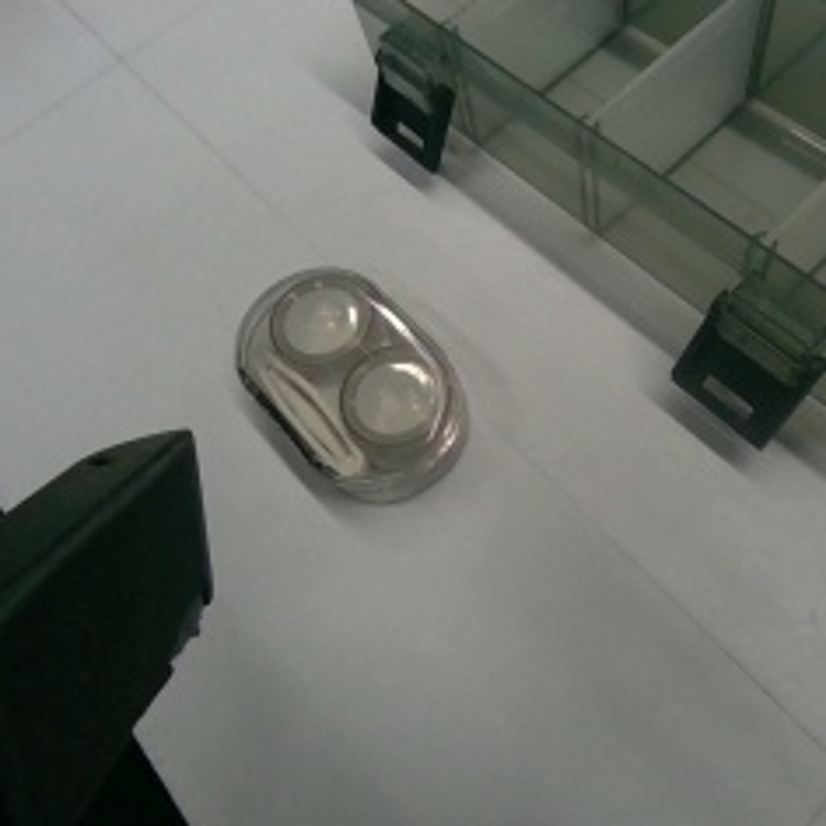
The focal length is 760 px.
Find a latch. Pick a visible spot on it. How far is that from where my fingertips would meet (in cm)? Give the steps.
Where the fingertips would meet: at (566, 463), depth ≈ 11.2 cm
Latch: at (750, 365), depth ≈ 16.3 cm
Ahead = object depth − fingertip depth = 16.3 − 11.2 = 5.1 cm
Right of the fingertips ≈ 4.4 cm
Down from the fingertips ≈ -1.8 cm
Distance = √(ahead² + right² + down²) = √(5.1² + 4.4² + (-1.8)²) = 7.0 cm
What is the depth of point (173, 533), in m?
0.08
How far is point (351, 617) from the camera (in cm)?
17.5
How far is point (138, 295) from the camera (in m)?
0.22
